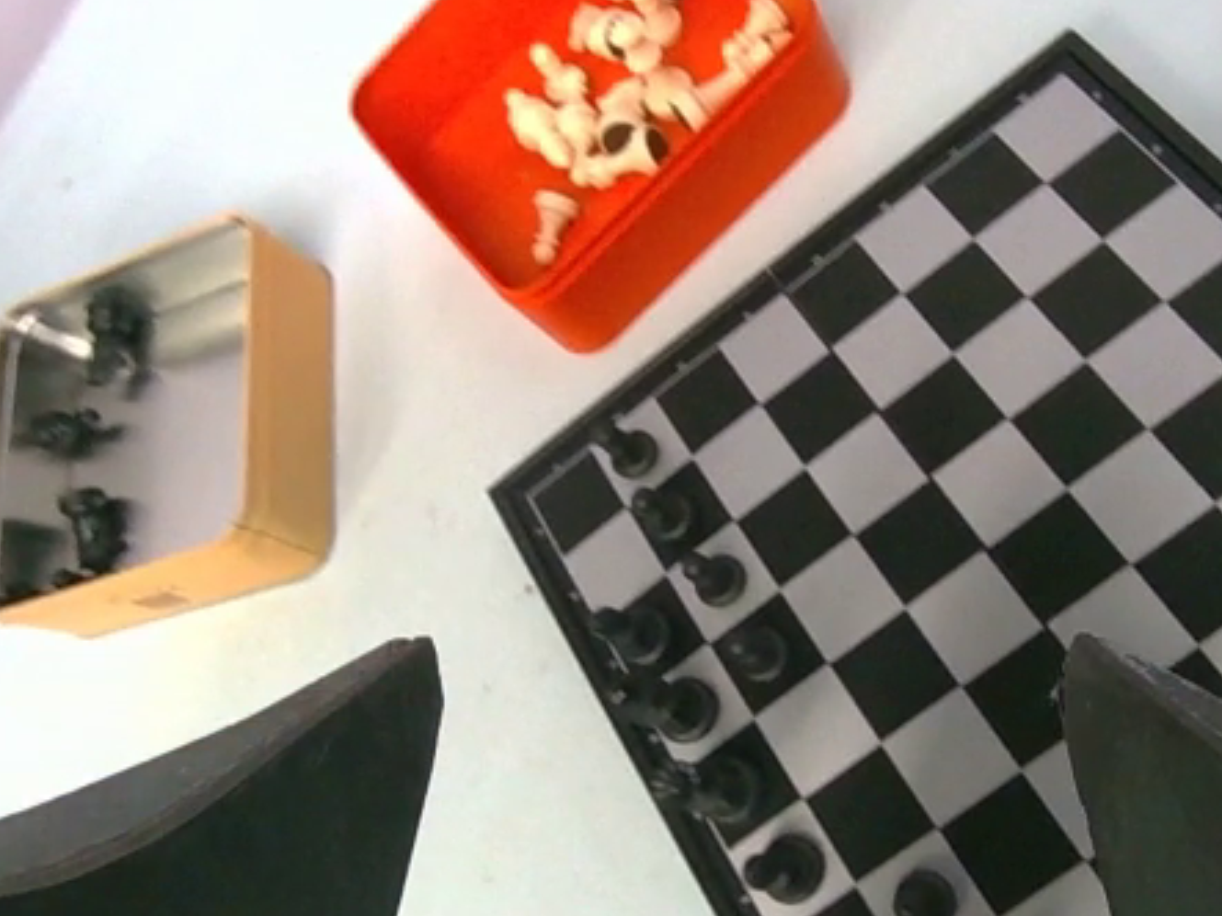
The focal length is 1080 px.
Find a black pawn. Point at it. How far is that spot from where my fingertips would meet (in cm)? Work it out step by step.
Where the fingertips would meet: pixel (748, 658), depth: about 14.9 cm
Black pawn: pixel (784, 873), depth: about 37.6 cm
Forward = object depth - fingertip depth = 37.6 - 14.9 = 22.7 cm
Right of the fingertips: about 1.1 cm
Down from the fingertips: about 10.1 cm
Total distance = sqrt(forward^2 + right^2 + down^2) = sqrt(22.7^2 + 1.1^2 + 10.1^2) = 24.9 cm
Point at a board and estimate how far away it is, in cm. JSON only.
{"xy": [1055, 393], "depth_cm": 40.0}
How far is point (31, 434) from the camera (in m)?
0.587
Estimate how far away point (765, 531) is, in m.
0.426
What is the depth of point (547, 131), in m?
0.527
